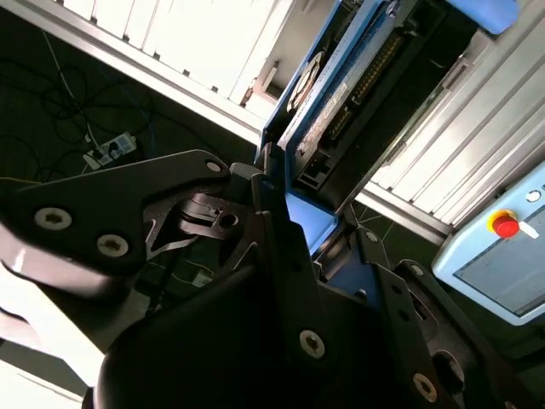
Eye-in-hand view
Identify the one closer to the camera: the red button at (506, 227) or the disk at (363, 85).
Going with the disk.
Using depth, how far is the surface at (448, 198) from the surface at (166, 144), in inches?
I get 45.2 in.
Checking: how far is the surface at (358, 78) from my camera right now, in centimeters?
The surface at (358, 78) sits about 12.1 cm away.
